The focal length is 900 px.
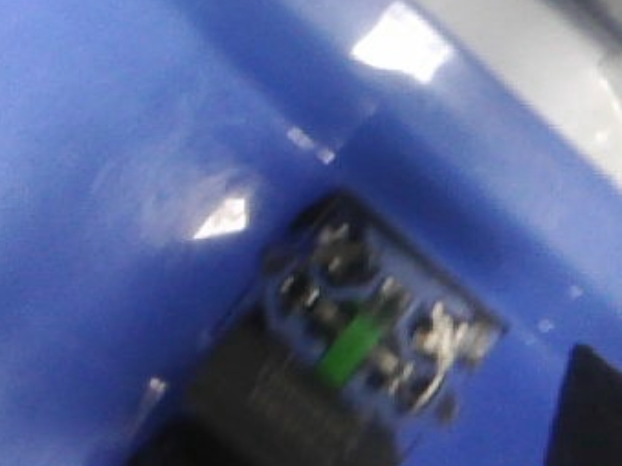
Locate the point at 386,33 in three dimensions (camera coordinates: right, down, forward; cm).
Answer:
(1.1, -3.0, 13.8)

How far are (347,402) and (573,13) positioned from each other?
0.080m

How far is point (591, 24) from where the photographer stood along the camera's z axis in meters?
0.162

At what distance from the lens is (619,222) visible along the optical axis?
138 mm

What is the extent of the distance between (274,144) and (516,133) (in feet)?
0.151

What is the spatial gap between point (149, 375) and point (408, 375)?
0.174 ft

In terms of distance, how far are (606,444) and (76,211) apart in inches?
4.11

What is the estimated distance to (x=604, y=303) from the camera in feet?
0.492

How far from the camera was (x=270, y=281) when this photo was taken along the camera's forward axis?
0.451 feet

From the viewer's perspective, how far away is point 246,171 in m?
0.164

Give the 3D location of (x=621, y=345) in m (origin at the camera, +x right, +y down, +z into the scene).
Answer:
(0.052, 0.019, 0.155)

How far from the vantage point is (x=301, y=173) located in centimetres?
16.4

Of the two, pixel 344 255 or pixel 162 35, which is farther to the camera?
pixel 162 35

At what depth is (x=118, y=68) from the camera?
0.163 metres

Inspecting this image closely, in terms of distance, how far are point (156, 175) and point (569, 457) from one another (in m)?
0.091

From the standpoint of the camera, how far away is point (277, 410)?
0.137 m

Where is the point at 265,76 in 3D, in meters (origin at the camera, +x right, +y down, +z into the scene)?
(-0.008, -0.028, 0.159)

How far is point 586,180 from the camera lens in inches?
5.40

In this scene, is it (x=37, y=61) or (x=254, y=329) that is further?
(x=37, y=61)

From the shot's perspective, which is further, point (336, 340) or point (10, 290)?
point (10, 290)
